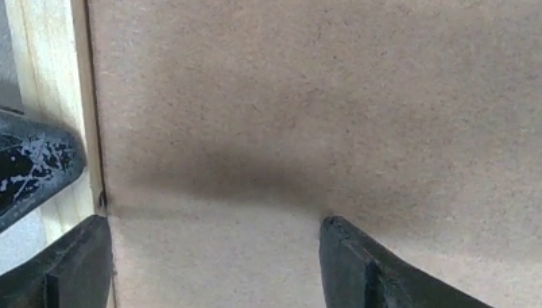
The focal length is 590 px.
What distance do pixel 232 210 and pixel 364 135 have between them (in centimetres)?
4.0

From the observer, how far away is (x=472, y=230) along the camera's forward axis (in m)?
0.150

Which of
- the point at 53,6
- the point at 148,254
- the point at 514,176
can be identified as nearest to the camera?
the point at 53,6

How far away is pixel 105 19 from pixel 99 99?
0.020 m

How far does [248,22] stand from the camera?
12.6cm

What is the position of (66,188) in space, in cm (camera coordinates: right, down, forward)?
(-5.3, 0.9, 14.6)

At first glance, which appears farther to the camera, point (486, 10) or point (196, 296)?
point (196, 296)

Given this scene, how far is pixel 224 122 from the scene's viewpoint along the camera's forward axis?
139mm

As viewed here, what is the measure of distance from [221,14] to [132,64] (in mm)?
24

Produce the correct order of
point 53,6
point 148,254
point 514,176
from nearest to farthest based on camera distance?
point 53,6 < point 514,176 < point 148,254

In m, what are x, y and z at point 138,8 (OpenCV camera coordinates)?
(-0.029, -0.032, 0.126)

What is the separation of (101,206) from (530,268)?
4.43 inches

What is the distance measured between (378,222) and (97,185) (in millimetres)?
73

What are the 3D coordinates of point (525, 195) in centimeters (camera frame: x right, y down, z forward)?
(6.0, 1.0, 14.3)

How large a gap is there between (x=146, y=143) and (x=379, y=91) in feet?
0.188

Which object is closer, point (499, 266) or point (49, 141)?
point (49, 141)

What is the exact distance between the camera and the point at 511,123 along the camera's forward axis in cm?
13.4

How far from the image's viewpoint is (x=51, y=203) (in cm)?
15.0

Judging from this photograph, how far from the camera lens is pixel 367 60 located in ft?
0.422

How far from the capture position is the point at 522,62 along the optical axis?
0.126 meters

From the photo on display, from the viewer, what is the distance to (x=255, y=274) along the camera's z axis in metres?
0.164

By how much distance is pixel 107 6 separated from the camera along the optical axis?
127 millimetres
